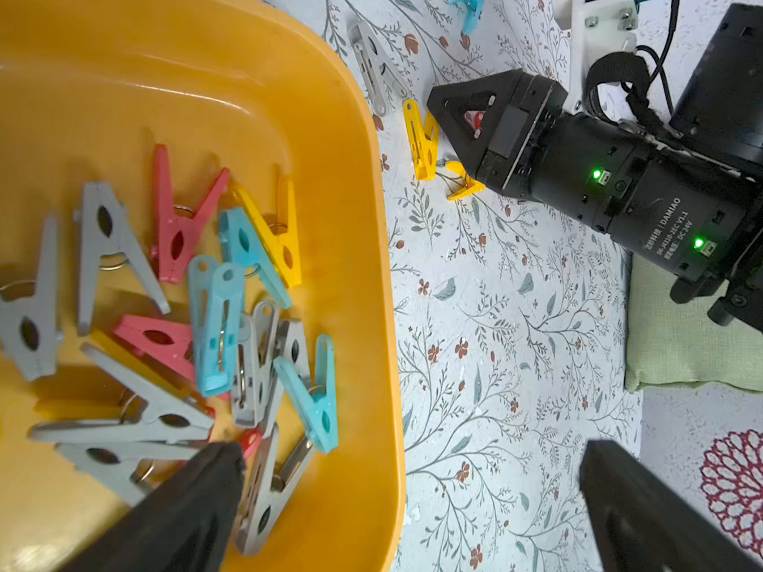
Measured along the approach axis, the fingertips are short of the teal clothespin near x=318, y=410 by 3.0 in.
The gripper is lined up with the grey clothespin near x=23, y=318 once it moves 5.5 in left and 0.3 in up.
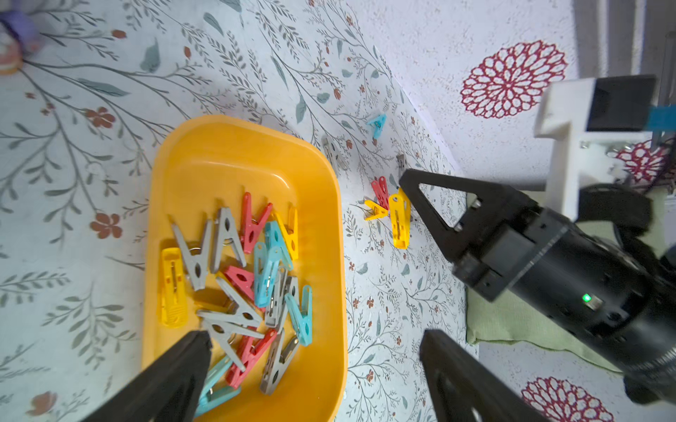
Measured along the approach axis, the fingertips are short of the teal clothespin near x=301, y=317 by 4.3 in.
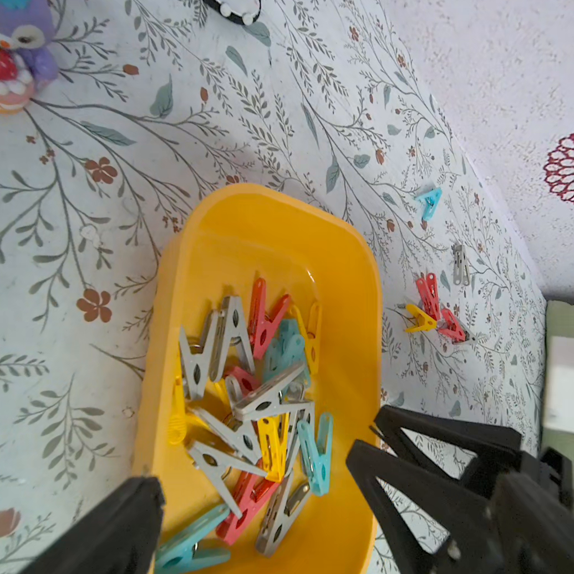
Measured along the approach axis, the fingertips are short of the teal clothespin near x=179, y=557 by 2.7 in.
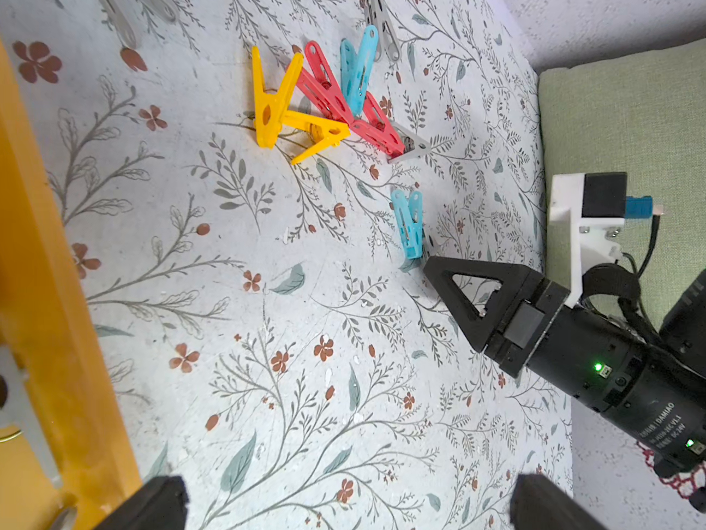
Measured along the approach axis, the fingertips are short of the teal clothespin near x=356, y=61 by 9.9 in.
